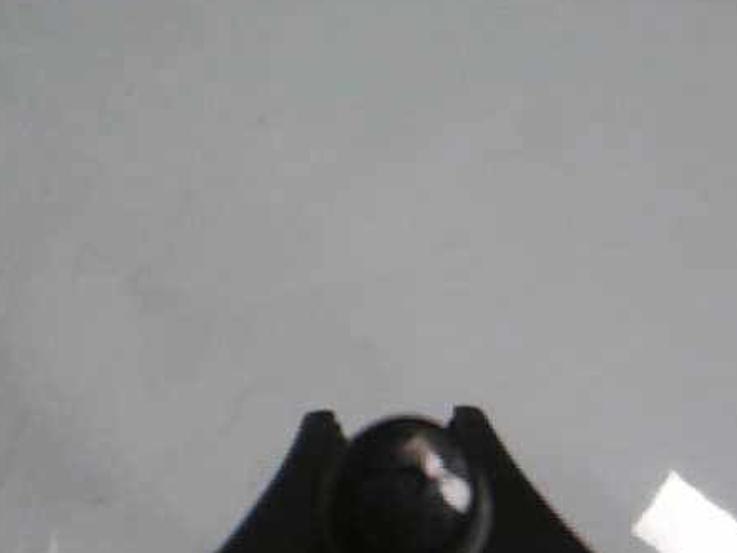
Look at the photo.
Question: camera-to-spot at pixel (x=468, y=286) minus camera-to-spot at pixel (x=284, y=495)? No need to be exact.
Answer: ~20 cm

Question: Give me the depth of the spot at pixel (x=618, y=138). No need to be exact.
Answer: ~32 cm

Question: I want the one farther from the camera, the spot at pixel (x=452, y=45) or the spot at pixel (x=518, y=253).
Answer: the spot at pixel (x=452, y=45)

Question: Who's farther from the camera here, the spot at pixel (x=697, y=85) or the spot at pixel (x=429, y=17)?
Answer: the spot at pixel (x=429, y=17)

